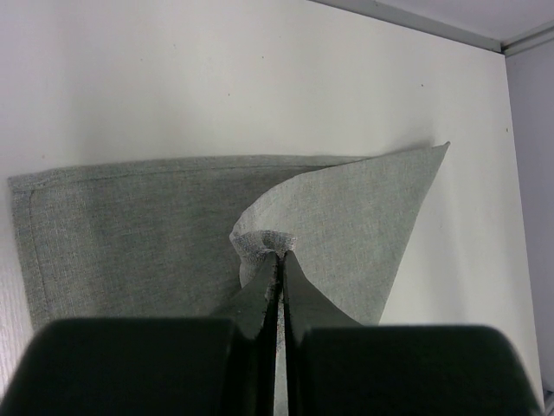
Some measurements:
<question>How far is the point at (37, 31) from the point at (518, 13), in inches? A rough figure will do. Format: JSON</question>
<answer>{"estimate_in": 26}</answer>
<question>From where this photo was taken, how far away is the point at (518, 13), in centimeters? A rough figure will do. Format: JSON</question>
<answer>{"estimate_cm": 54}</answer>
